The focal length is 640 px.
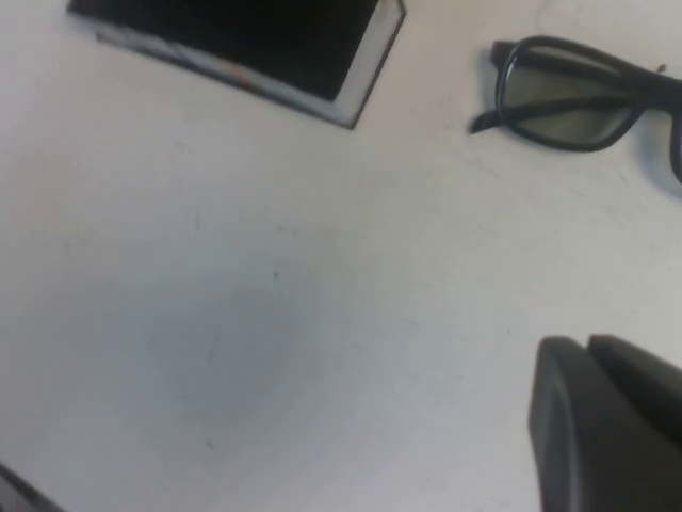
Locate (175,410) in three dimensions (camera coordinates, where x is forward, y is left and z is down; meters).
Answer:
(0.335, 0.085, 0.072)

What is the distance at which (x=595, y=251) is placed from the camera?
29.3cm

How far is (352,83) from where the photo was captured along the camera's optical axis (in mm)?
305

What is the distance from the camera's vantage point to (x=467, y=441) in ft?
0.969

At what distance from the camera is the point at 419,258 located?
1.022 feet

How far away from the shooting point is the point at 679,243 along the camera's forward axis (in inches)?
11.18

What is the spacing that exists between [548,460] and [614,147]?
226 mm

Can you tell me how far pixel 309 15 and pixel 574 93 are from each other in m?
0.129

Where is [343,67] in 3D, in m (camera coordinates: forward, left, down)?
(0.298, -0.002, -0.093)

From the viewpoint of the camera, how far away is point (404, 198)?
1.036 feet

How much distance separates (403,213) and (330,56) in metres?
0.081

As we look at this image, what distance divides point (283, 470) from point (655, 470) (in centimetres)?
26.2

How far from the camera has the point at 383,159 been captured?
1.052ft

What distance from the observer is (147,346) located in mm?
344
